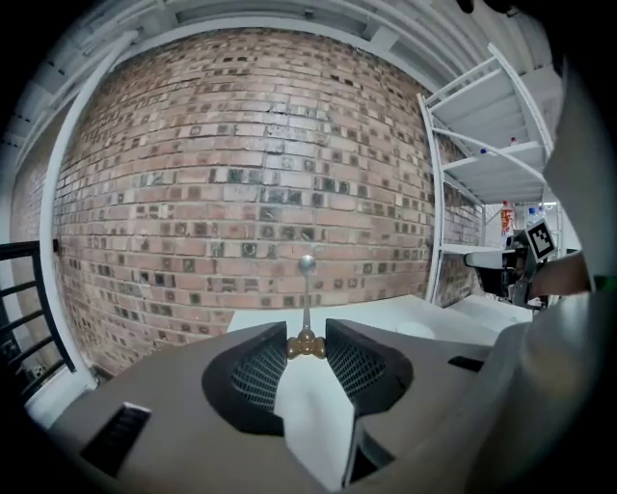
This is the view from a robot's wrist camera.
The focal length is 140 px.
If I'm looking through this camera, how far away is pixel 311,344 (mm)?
101 mm.
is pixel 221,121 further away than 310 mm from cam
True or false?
True.
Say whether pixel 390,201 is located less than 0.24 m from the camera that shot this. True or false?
False.
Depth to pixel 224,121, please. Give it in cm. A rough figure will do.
40 cm.
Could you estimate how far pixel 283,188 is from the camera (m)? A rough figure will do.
0.47 m.
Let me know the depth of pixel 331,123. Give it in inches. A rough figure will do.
19 in.
